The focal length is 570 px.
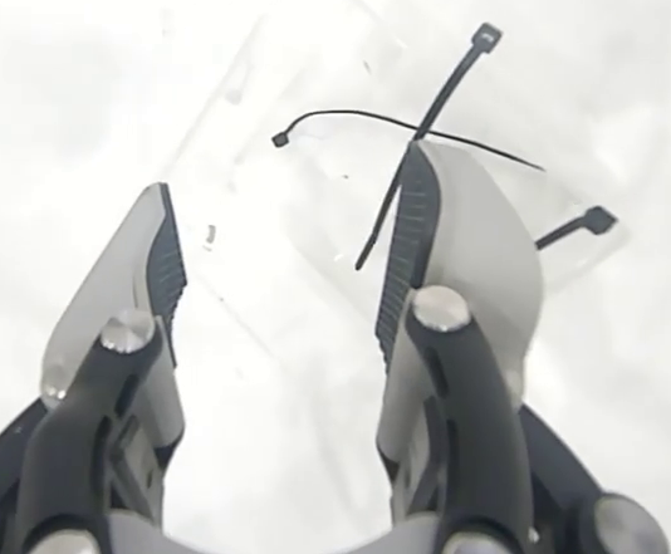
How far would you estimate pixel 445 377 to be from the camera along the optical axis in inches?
3.19

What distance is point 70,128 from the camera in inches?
8.57

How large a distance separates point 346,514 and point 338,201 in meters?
0.12

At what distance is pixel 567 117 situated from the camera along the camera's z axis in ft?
0.49

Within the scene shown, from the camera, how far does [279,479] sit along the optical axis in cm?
24.2

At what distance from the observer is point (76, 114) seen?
0.21 m

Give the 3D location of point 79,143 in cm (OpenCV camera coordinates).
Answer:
(-10.8, -5.7, 21.9)

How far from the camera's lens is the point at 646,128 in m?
0.14

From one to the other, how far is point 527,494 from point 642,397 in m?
0.12

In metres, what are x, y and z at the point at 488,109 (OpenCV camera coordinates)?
(0.042, -0.048, 0.156)

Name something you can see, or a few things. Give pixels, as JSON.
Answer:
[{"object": "clear plastic plate", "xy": [295, 53]}]

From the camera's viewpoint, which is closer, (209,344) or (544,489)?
(544,489)

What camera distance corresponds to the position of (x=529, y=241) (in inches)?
3.86

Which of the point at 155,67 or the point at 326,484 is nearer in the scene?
the point at 155,67

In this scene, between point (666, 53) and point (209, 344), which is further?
point (209, 344)

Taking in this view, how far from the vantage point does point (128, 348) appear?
84 millimetres

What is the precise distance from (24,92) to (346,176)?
152 millimetres

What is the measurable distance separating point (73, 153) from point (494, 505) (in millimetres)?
214
